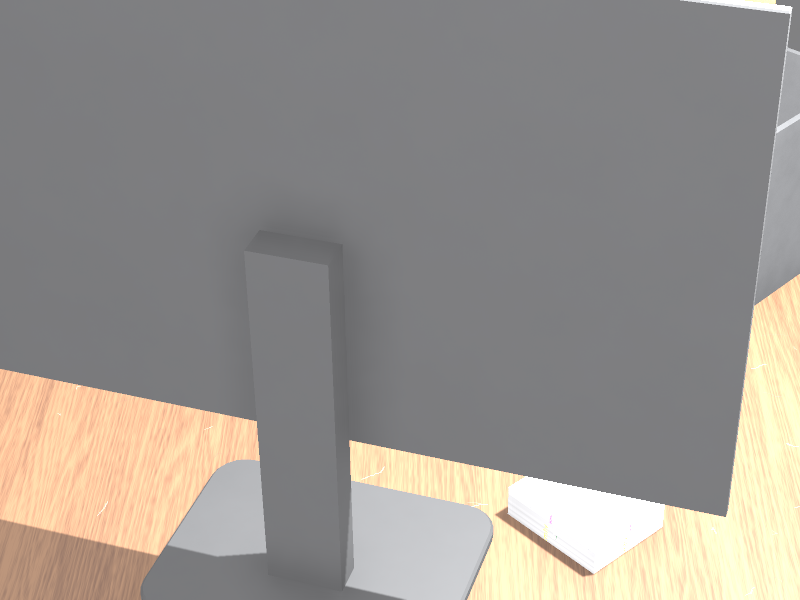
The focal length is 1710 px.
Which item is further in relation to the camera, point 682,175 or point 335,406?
point 335,406

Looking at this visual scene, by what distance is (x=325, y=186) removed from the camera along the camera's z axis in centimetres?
103.2

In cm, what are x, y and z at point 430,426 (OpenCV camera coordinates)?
(2.0, 8.2, 110.9)

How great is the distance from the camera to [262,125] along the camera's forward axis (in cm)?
102.2

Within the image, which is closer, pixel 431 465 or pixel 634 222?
pixel 634 222

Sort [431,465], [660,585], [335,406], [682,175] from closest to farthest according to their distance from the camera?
[682,175] < [335,406] < [660,585] < [431,465]

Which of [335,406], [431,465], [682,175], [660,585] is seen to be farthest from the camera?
[431,465]

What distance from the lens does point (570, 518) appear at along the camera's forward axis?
1216mm

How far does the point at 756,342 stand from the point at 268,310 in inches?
21.03

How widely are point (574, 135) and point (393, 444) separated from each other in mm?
274

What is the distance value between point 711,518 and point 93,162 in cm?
52.1

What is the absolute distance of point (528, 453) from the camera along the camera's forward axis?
1.09m

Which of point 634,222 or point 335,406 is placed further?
point 335,406

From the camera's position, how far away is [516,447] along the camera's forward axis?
1095 mm

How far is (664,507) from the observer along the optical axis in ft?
4.15

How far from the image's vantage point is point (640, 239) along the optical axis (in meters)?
0.98

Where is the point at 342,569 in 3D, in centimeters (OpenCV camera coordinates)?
(-4.0, 18.5, 117.4)

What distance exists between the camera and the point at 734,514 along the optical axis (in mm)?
1258

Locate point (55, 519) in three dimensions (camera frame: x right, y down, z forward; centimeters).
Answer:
(-25.5, 16.2, 126.3)

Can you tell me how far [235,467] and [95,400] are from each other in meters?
0.16

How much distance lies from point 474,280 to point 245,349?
17.8cm

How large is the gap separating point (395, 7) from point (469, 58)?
50 mm

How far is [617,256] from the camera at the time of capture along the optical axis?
3.254ft
